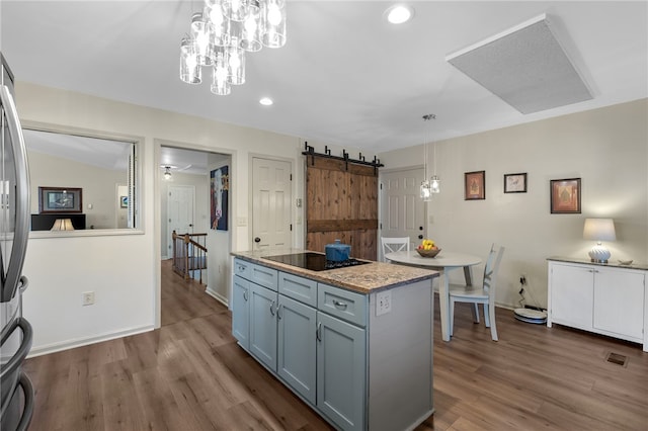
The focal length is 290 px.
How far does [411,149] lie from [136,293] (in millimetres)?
4374

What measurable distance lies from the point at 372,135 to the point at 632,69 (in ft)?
8.69

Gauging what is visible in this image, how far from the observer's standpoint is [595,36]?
1907 millimetres

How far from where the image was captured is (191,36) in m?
1.53

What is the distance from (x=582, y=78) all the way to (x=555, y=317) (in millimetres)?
2398

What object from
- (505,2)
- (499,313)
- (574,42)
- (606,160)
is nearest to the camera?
(505,2)

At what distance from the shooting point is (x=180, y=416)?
6.08 feet

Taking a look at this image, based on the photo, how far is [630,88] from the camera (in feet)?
8.91

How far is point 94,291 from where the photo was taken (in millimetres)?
2879

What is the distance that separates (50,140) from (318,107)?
307cm

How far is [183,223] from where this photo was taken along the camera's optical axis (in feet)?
26.7

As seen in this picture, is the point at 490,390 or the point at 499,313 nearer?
the point at 490,390

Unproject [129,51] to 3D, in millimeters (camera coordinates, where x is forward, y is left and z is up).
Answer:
(2098, 1394, 1177)

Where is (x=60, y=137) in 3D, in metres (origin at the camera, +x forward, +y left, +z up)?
(3.25, 2.93, 0.87)

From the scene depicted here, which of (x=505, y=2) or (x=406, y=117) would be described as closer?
(x=505, y=2)

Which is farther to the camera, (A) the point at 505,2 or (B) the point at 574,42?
(B) the point at 574,42

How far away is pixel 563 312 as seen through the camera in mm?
3137

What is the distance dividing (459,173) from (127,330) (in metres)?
4.61

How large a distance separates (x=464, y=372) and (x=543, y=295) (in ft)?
6.57

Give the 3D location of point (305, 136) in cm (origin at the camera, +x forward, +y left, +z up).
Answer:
(438, 28, 119)

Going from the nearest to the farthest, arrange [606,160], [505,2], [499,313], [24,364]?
[505,2]
[24,364]
[606,160]
[499,313]

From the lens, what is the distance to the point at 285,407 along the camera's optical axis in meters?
1.93

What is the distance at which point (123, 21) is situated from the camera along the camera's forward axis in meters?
1.78
